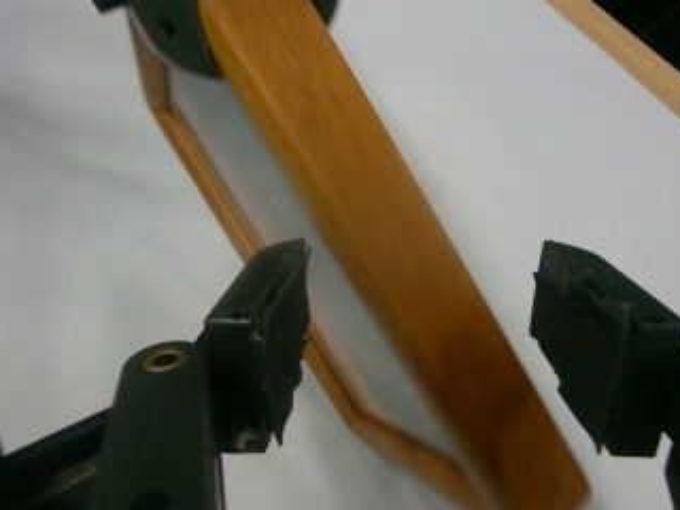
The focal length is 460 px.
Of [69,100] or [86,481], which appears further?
[69,100]

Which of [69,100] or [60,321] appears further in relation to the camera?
[69,100]

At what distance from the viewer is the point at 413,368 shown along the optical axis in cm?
7.8

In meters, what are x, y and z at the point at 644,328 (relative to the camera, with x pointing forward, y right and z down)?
(0.062, 0.043, 0.010)

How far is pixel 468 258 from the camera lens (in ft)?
0.853

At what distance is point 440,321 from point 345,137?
3.5 centimetres

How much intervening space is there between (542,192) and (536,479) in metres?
0.248

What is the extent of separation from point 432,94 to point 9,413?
1.019 feet

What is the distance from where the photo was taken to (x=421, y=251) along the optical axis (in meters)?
0.078

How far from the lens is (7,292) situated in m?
0.234

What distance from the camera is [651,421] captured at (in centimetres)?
6.7

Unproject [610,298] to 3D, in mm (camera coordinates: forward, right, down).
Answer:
(69, 43, 7)

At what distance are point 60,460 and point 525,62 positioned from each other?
0.409 m

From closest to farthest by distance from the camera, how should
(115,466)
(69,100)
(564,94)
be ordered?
(115,466)
(69,100)
(564,94)

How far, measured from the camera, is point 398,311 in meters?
0.077

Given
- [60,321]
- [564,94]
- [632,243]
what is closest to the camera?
[60,321]

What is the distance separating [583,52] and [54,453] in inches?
18.08

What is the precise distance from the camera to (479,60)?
36.9 cm

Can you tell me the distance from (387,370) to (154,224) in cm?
20.7

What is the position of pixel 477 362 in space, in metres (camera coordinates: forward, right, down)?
(0.079, 0.024, 0.019)

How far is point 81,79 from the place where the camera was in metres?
0.326

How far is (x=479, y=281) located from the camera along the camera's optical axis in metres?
0.252

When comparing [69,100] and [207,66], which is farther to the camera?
[69,100]
